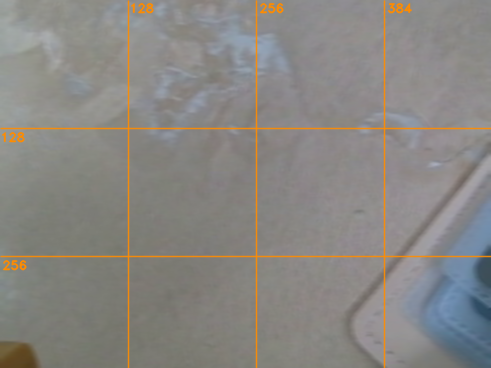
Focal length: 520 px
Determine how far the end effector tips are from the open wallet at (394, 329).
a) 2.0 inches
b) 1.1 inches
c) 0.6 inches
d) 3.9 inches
b
